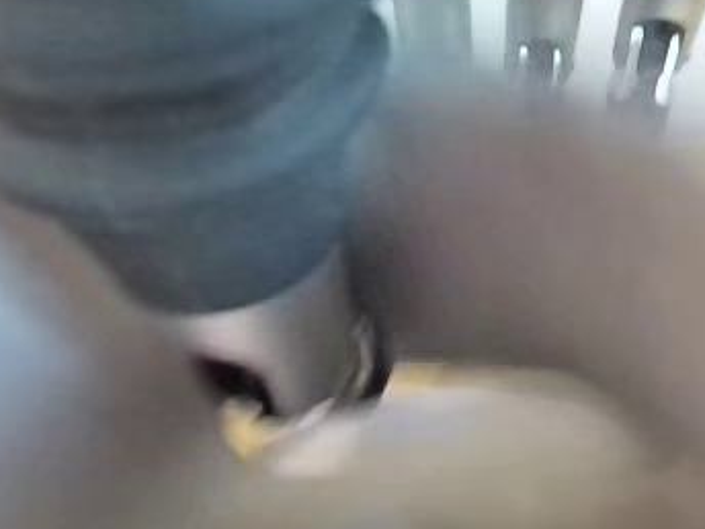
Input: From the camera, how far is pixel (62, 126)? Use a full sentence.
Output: The camera's distance to pixel (62, 126) comes out to 6.2 cm.
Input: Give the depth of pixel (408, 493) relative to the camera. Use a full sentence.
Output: The camera's distance to pixel (408, 493) comes out to 12.3 cm.
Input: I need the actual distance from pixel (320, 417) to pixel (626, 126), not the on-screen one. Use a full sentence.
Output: A string stretched from pixel (320, 417) to pixel (626, 126) would measure 8.2 cm.
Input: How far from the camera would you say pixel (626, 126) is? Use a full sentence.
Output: Relative to the camera, pixel (626, 126) sits at a depth of 11.4 cm.
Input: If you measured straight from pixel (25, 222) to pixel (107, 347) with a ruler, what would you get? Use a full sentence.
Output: A string stretched from pixel (25, 222) to pixel (107, 347) would measure 2.8 cm.
